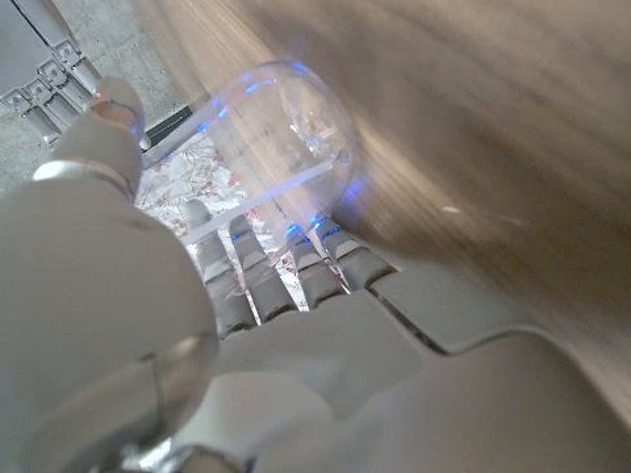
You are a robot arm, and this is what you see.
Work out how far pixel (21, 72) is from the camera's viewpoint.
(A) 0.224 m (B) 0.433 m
A
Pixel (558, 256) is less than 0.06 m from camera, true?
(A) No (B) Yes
A
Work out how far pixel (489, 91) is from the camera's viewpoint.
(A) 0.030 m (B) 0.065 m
B
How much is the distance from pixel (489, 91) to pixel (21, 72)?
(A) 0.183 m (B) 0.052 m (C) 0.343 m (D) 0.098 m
C
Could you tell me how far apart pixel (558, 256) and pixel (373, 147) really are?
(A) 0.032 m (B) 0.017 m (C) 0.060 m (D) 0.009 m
C
